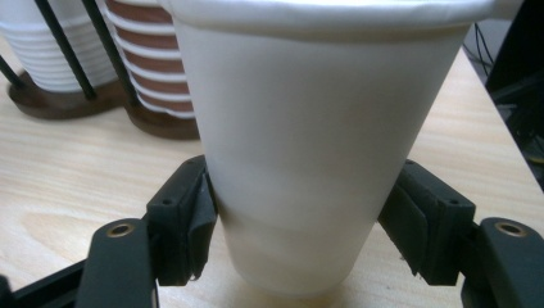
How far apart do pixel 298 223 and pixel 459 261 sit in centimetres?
4.1

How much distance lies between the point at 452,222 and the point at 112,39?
196 millimetres

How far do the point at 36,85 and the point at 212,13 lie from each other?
0.25 meters

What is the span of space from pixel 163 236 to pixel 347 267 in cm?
6.0

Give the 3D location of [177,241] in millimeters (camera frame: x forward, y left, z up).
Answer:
(62, 21, -19)

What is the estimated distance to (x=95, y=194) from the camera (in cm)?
16.0

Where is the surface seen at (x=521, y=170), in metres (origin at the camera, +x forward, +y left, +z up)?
(0.167, -0.151, -0.010)

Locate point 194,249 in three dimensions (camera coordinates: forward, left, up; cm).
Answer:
(6.6, 1.8, -2.3)

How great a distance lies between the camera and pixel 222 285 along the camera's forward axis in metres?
0.12

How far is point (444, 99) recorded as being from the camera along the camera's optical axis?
22.1 cm

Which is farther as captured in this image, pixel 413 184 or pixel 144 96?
pixel 144 96

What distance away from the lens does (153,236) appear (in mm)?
60

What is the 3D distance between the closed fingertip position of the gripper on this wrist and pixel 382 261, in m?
0.06

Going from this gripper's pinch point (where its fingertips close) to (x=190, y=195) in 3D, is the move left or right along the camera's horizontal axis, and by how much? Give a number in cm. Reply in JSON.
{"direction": "left", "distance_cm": 2.8}

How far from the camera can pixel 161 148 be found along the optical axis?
18.6cm

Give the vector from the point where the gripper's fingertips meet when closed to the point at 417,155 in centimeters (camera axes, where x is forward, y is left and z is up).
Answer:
(6.5, -8.5, 0.5)

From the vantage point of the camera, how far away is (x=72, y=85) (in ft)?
0.68

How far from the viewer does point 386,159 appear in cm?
5.5

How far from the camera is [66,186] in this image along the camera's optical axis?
0.538ft

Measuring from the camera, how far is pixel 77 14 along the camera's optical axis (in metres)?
0.19

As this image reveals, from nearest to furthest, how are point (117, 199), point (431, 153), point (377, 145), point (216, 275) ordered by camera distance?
point (377, 145) → point (216, 275) → point (117, 199) → point (431, 153)

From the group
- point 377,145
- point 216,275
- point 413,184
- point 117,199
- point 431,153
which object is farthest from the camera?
point 431,153

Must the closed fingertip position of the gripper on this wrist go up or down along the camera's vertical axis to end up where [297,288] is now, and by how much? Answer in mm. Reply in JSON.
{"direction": "down", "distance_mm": 36}

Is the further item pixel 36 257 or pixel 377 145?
pixel 36 257

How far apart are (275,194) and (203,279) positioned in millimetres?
89

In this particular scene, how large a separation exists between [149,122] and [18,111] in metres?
0.12

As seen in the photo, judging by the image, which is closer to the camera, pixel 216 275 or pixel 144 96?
pixel 216 275
